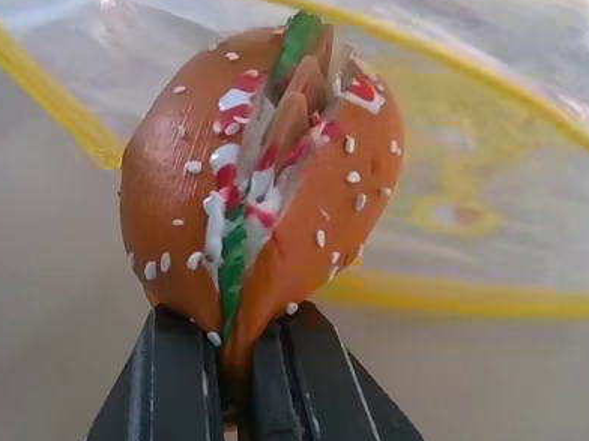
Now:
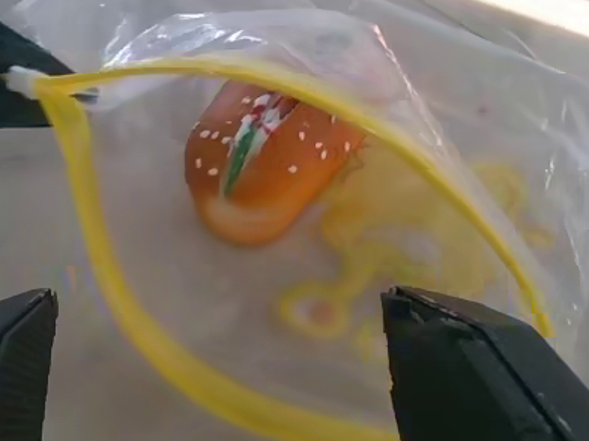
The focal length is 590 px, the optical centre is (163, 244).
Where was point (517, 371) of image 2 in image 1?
on the gripper
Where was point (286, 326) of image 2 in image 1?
hidden
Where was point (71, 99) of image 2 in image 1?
moved
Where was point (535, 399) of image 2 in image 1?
on the gripper
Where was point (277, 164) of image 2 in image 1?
moved
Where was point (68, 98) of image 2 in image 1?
moved
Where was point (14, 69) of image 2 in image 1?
moved
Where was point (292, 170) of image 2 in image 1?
moved
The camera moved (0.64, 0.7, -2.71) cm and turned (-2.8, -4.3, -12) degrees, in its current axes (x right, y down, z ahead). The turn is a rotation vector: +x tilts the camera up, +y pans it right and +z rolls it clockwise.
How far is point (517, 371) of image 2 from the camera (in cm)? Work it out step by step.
Match in image 1: it moves with the camera, so can't triangulate
Depth by eye ~ 6.7 cm
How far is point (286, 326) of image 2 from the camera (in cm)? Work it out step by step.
Match in image 1: hidden, so can't triangulate
Depth by eye ~ 17.2 cm
